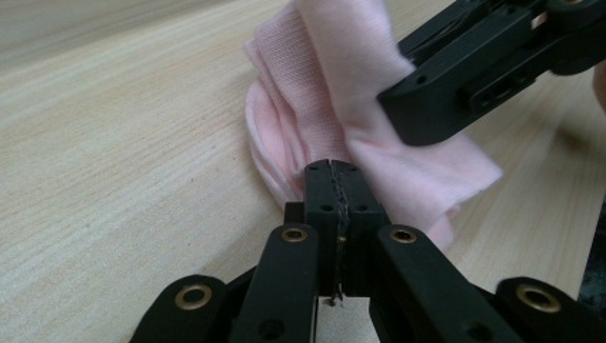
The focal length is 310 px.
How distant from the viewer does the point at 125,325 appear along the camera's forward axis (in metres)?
0.084

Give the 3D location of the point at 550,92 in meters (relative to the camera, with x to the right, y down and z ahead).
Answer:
(0.161, -0.051, 0.198)

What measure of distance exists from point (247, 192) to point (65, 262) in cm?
5.8

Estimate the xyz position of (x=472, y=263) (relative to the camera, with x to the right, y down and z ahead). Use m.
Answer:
(0.066, 0.036, 0.118)

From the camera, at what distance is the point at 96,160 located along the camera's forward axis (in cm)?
10.7

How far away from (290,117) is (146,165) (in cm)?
5.5

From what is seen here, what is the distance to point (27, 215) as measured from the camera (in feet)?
0.305

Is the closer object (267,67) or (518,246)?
(267,67)

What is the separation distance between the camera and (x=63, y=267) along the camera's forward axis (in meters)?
0.088

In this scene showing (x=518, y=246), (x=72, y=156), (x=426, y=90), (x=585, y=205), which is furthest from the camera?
(x=585, y=205)

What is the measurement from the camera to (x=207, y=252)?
99 mm

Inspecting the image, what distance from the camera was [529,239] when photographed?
0.132 metres

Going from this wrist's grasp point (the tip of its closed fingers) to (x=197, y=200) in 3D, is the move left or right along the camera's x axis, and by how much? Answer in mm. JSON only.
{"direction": "left", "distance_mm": 47}

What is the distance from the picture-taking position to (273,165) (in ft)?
0.329

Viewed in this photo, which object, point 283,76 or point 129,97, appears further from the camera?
point 129,97

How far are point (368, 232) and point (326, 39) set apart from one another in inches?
2.04

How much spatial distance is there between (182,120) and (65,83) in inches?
1.86

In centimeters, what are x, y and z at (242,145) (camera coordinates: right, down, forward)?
(-2.4, -1.0, 12.3)

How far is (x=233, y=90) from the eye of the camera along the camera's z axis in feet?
0.449

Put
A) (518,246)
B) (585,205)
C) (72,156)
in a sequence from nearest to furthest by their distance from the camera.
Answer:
(72,156) → (518,246) → (585,205)

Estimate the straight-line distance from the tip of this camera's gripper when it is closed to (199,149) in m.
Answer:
0.052

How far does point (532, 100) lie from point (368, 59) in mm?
161

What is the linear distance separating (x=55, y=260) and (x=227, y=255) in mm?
49

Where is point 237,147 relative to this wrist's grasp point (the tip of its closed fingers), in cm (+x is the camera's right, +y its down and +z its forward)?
(-3.6, -1.6, 1.0)

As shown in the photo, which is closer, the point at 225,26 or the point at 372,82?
the point at 372,82

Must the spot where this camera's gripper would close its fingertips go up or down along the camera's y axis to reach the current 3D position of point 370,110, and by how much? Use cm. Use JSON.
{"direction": "up", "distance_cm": 2.3}

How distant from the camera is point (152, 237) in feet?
0.320
